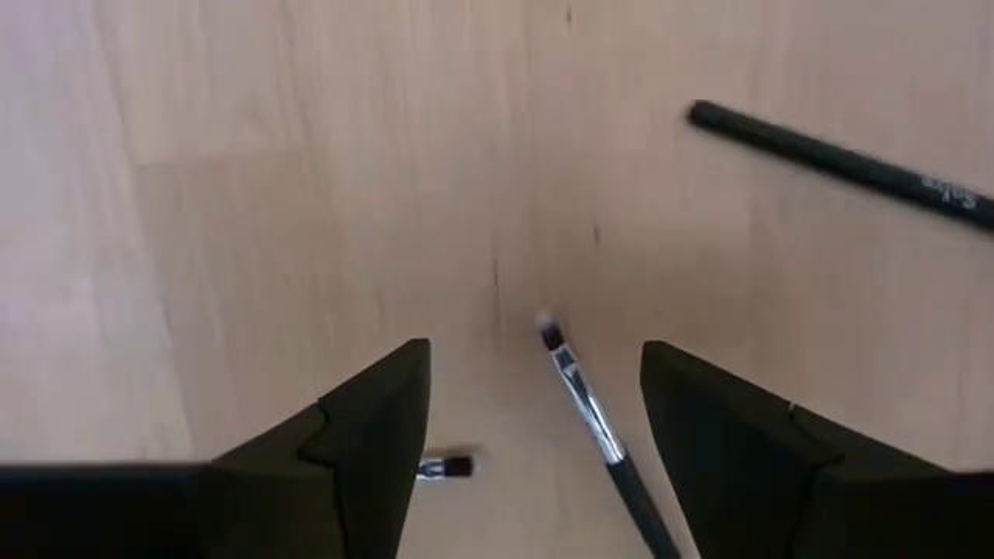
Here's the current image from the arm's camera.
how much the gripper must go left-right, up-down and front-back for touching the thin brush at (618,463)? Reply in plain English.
The fingertips need to go 20 mm right, 31 mm down and 3 mm forward.
